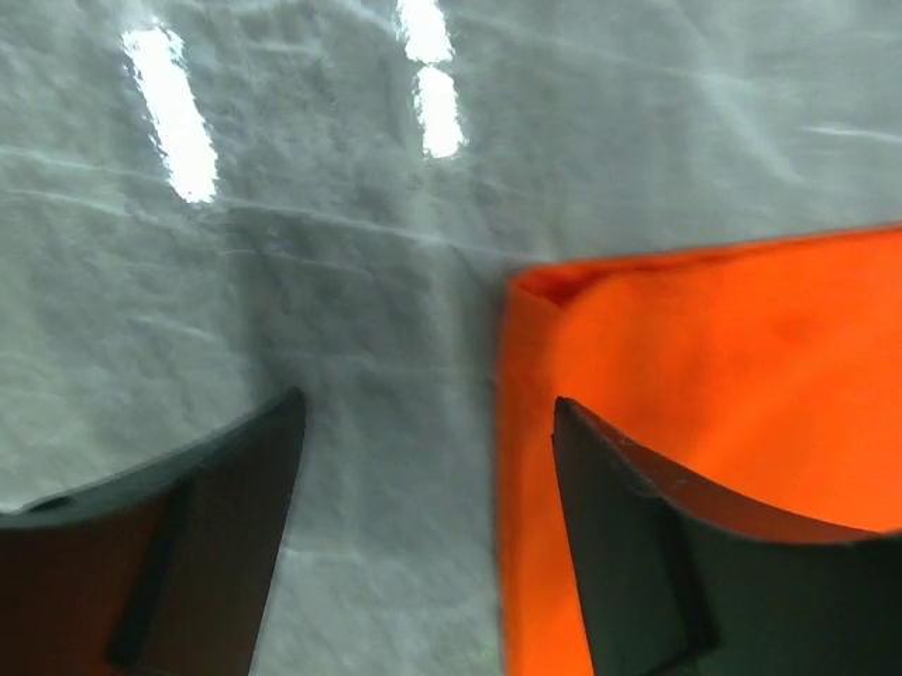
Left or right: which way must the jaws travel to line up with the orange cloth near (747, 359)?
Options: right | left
right

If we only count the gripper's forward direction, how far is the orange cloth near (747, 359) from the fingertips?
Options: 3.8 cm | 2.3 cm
2.3 cm

